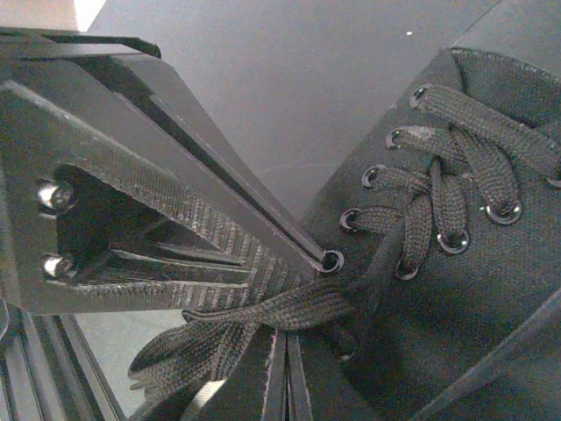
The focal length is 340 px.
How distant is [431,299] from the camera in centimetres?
9.8

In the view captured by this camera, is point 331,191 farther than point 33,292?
Yes

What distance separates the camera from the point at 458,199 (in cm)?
9.6

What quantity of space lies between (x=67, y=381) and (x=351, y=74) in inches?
11.01

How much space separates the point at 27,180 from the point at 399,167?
3.91 inches

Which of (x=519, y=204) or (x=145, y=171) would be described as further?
(x=519, y=204)

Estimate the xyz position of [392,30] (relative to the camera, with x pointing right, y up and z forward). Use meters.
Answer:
(0.065, 0.102, 0.191)

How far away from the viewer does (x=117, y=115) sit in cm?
7.3

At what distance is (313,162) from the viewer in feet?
0.618

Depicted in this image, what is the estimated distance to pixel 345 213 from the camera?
0.113 meters

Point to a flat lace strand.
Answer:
(264,314)

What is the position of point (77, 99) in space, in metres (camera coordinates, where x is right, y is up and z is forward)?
(-0.040, 0.023, 0.069)

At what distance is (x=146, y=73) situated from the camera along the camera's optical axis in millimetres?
91

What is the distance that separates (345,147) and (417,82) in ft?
0.196

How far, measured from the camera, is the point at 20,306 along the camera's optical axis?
89 millimetres

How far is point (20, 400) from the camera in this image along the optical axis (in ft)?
0.846

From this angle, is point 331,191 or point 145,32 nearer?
point 331,191

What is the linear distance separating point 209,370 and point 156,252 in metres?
0.037
